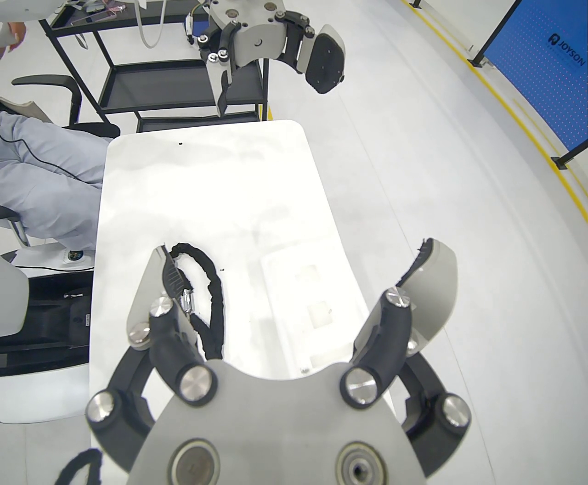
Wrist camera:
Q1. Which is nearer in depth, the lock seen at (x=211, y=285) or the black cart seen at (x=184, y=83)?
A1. the lock

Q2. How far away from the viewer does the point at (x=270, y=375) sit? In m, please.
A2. ~0.447 m

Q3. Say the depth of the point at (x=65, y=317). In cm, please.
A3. ~71.8 cm

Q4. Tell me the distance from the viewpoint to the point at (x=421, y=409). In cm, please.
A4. ~6.9 cm

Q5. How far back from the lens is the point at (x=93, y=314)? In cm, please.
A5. ~45.4 cm

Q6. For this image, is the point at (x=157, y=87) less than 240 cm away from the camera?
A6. yes

